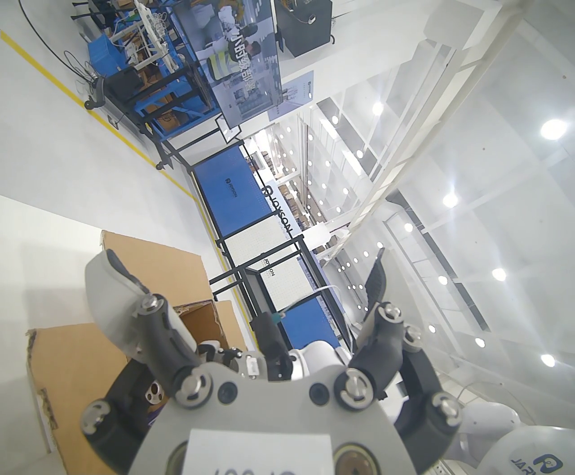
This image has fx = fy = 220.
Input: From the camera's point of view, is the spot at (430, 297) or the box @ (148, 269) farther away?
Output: the spot at (430, 297)
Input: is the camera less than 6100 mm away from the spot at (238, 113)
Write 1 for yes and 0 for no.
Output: 1
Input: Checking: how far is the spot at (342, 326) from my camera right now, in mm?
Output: 994 mm
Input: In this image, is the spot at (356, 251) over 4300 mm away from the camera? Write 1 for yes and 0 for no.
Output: 1
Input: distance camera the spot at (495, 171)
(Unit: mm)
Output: 3760 mm
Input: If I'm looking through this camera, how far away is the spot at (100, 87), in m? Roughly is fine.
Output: 1.82 m
